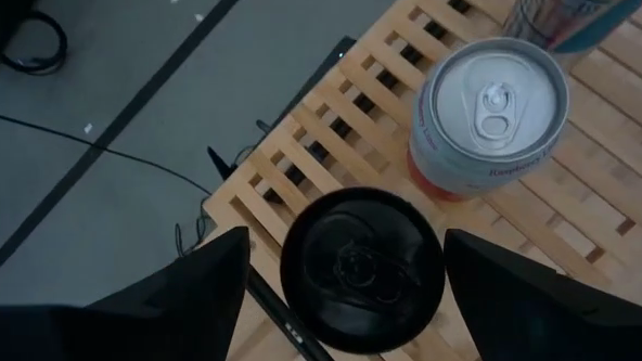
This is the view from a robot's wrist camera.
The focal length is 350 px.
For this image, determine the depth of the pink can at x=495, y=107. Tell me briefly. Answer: Roughly 141mm.
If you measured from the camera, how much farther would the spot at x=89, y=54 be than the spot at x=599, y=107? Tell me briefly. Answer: Something like 1376mm.
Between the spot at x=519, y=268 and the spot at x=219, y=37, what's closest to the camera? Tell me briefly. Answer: The spot at x=519, y=268, I think.
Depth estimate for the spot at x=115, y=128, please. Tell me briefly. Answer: Roughly 1539mm from the viewpoint.
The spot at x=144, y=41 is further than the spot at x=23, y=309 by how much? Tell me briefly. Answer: 1521mm behind.
